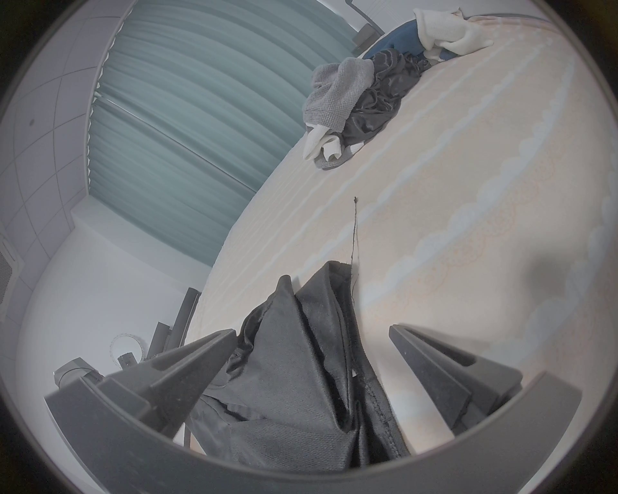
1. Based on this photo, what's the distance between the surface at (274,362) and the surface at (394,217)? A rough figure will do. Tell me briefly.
Close to 7 inches.
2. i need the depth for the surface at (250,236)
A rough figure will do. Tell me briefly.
Approximately 22 inches.
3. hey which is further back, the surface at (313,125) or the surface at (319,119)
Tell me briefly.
It's the surface at (313,125).
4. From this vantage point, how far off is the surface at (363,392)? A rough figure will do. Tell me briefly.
3 inches from the camera.
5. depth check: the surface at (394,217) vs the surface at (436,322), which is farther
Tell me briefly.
It's the surface at (394,217).
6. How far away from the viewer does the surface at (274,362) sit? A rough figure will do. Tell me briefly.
It's about 5 inches away.
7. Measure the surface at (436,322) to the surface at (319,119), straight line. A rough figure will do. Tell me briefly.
Around 11 inches, point to point.
